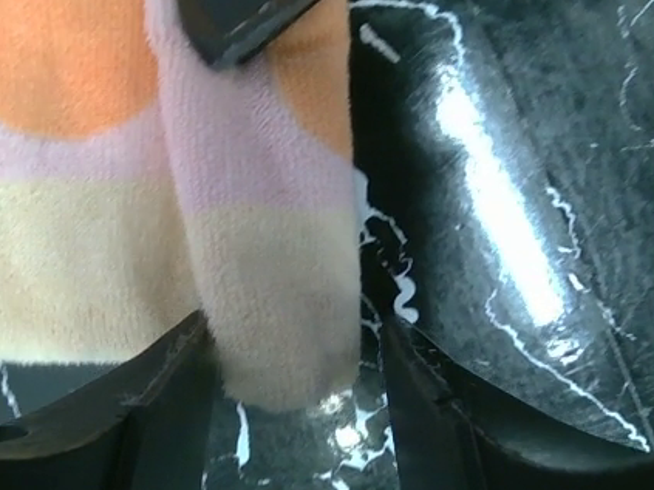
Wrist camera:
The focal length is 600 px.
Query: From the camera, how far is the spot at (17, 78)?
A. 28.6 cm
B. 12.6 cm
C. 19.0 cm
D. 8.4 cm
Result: B
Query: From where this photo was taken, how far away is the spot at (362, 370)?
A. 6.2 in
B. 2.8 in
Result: A
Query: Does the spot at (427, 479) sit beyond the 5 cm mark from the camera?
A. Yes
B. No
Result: A
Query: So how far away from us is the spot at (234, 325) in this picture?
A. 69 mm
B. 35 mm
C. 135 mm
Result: C
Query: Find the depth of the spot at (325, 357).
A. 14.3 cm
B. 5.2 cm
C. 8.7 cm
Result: A
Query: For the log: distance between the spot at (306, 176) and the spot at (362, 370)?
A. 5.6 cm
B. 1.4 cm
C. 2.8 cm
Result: A
